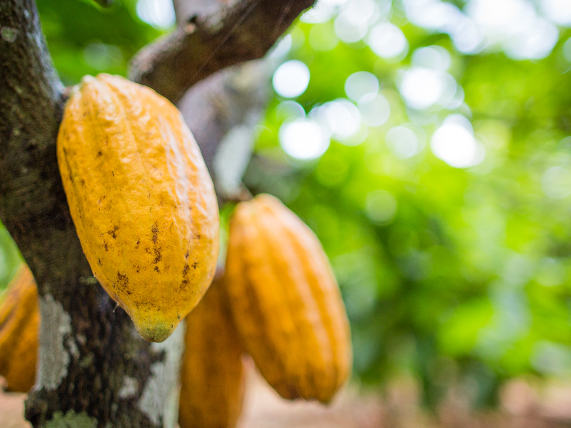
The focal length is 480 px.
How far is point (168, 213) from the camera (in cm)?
29.0
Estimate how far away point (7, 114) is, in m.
0.33
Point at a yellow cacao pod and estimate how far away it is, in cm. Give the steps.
Position in the image: (140, 200)
Endpoints: (101, 74), (174, 326)
Apparent size = √((174 − 101)² + (326 − 74)²) = 262 px
True size ≈ 16.5 cm
Distance from the camera = focal length × true size ÷ apparent size = 480 × 16.5 ÷ 262 = 30.2 cm
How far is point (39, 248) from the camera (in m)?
0.36
